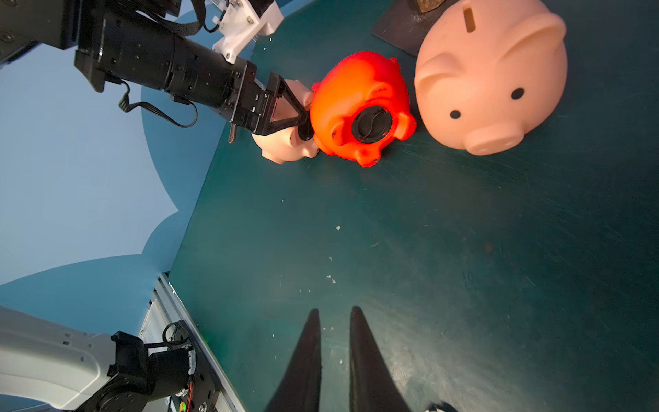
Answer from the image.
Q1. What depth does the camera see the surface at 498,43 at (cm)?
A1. 14.8 centimetres

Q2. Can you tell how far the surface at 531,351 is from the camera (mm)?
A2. 170 millimetres

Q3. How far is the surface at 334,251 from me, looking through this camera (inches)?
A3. 11.9 inches

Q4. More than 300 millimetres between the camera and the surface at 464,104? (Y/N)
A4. N

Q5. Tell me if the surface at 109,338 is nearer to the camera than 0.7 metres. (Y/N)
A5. Y

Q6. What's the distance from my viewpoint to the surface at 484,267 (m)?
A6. 0.202 metres

